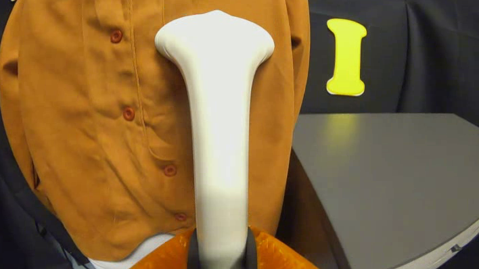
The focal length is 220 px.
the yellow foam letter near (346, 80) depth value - 66.6 centimetres.
